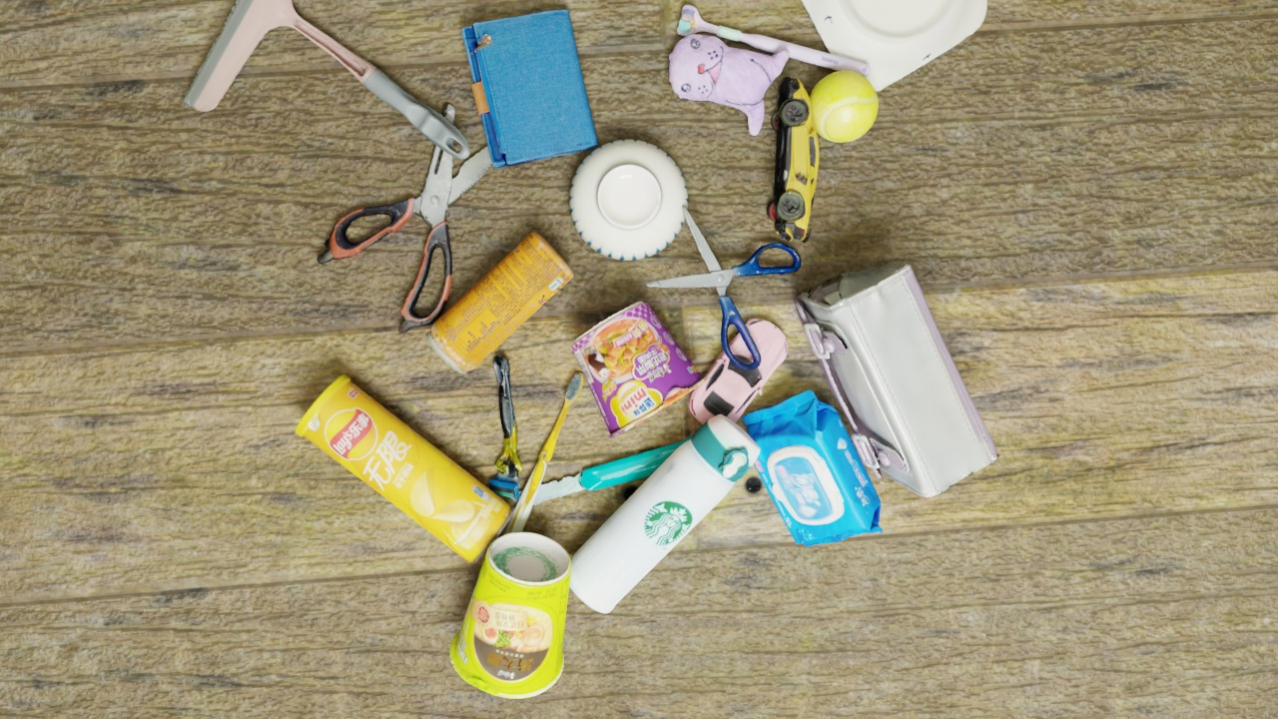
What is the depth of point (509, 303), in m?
0.85
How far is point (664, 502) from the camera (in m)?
0.85
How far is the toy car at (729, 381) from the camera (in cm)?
90.7
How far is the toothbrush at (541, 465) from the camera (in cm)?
91.1
